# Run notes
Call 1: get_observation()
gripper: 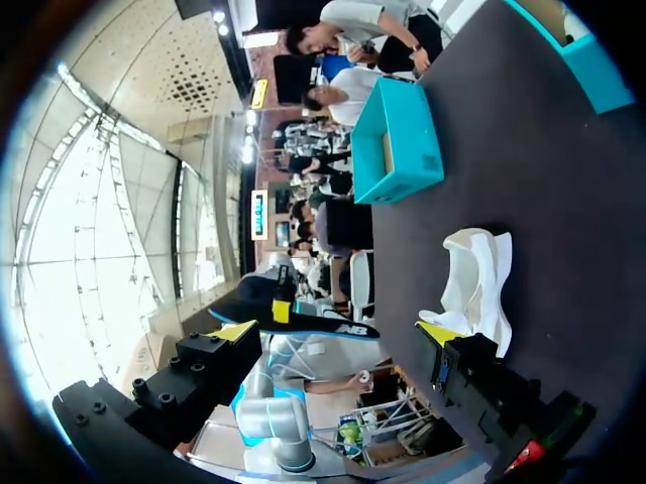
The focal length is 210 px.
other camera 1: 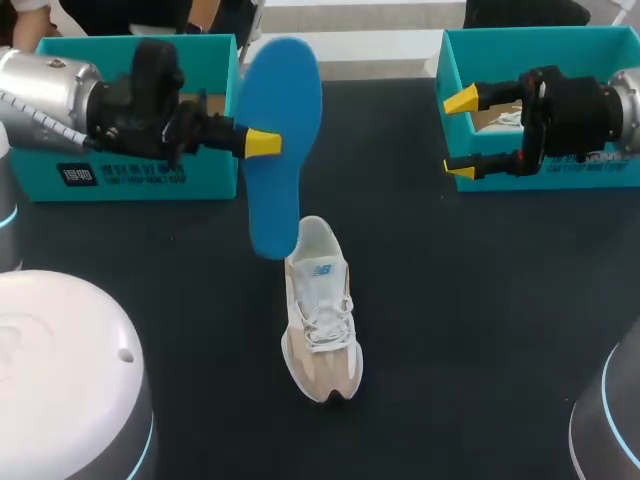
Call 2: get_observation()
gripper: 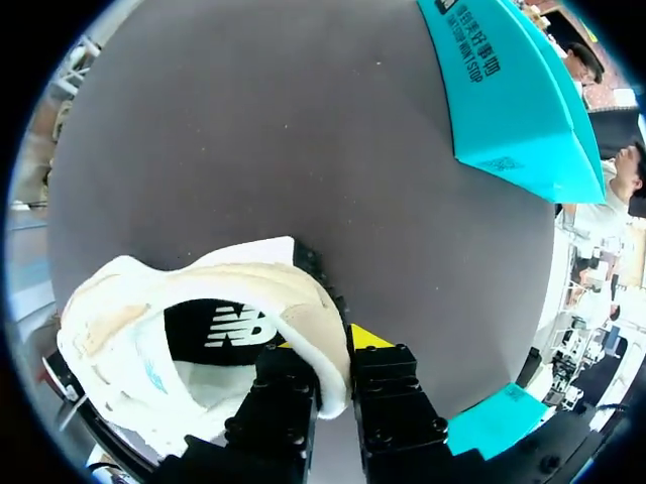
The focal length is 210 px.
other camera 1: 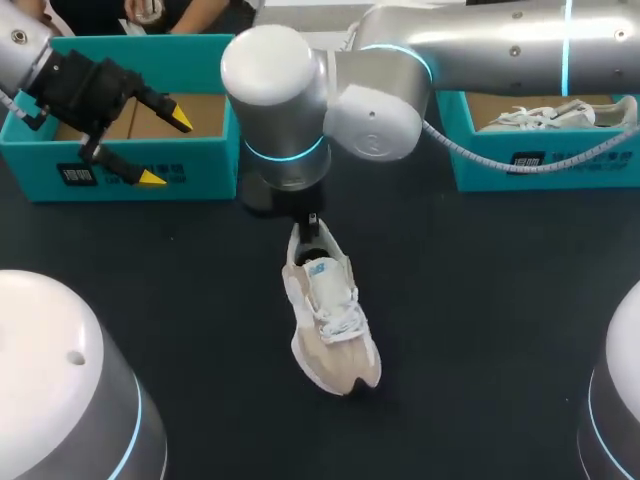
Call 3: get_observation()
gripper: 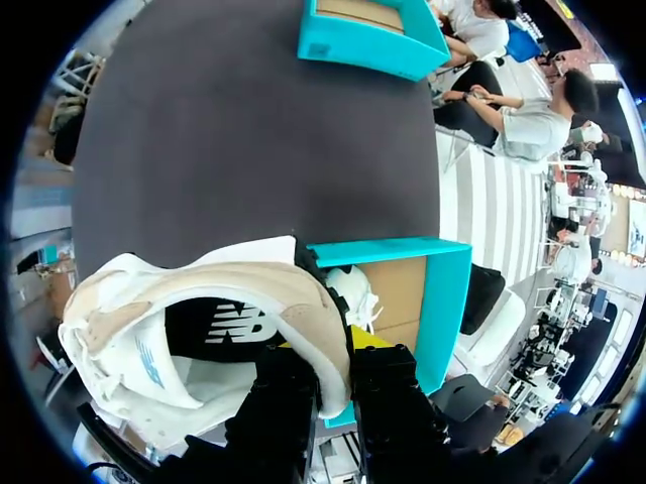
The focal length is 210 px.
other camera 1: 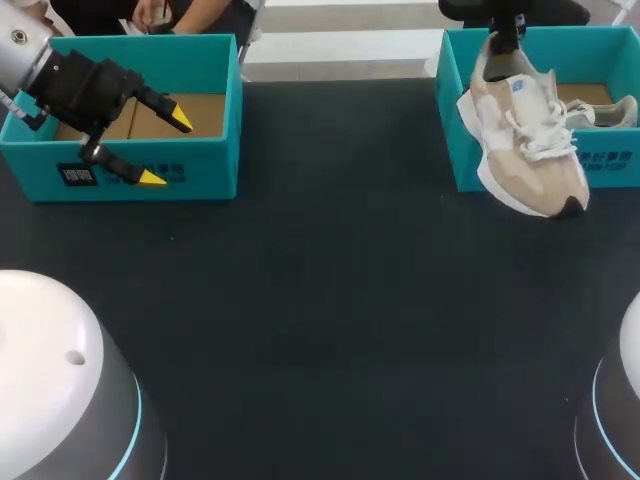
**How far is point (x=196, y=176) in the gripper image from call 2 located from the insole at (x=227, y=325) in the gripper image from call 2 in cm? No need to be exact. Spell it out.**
Twelve centimetres

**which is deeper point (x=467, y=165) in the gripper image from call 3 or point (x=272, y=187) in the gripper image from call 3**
Point (x=467, y=165) in the gripper image from call 3

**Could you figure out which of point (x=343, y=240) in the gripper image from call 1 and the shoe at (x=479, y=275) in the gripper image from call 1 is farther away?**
Point (x=343, y=240) in the gripper image from call 1

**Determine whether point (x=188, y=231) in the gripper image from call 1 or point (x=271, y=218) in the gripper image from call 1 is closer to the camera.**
Point (x=188, y=231) in the gripper image from call 1

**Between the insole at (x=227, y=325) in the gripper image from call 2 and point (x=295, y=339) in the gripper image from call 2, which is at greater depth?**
The insole at (x=227, y=325) in the gripper image from call 2

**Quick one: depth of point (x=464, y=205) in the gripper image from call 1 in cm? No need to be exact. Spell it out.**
Thirty-nine centimetres

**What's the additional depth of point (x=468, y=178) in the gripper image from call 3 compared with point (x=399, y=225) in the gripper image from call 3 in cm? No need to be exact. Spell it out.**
One hundred two centimetres

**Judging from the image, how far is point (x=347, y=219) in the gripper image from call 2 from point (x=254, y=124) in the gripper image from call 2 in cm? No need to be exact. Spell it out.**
Twelve centimetres

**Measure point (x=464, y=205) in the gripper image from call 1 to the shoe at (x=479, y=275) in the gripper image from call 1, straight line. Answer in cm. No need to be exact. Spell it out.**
Twenty centimetres

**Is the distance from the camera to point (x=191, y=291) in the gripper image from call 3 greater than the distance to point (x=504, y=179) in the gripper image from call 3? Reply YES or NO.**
NO

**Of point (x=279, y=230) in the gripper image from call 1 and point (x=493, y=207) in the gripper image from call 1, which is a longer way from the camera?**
Point (x=279, y=230) in the gripper image from call 1

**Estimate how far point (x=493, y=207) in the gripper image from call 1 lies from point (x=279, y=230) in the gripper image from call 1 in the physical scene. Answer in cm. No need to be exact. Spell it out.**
Seven hundred seventeen centimetres

